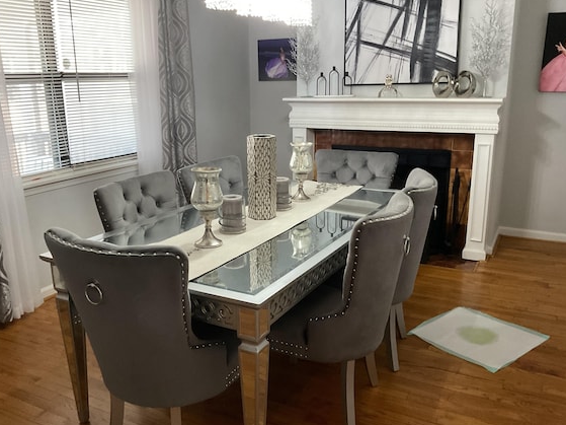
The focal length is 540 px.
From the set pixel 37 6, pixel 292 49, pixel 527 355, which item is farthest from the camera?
pixel 292 49

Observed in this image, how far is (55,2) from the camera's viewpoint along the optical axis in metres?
3.42

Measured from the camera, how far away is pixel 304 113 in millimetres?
4506

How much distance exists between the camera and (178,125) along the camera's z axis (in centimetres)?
428

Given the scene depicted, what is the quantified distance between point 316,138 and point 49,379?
9.48 ft

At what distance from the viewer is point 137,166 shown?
4.16 metres

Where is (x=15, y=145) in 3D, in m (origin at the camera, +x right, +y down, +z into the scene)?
(-1.60, -0.40, 3.18)

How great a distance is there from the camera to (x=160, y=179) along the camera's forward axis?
287 cm

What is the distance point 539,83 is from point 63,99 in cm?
366

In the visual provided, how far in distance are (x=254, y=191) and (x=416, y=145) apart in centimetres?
218

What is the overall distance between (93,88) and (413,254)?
8.35 feet

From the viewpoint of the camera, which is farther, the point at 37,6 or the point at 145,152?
the point at 145,152

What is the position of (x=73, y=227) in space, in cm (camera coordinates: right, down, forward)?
(-145, 11, 369)

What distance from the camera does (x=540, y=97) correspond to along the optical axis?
14.6 feet

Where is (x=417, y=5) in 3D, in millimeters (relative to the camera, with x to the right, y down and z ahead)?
(1022, -1569, 4126)

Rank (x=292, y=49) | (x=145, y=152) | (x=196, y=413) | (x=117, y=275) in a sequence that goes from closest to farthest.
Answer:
(x=117, y=275)
(x=196, y=413)
(x=145, y=152)
(x=292, y=49)

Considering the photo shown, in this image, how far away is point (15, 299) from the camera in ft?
10.4

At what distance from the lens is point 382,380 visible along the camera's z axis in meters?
2.55

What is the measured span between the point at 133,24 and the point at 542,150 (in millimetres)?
3424

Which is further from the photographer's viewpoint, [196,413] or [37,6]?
[37,6]

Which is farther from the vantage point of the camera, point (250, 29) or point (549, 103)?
point (250, 29)

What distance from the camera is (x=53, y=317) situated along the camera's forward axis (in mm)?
3203

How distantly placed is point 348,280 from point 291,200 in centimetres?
100
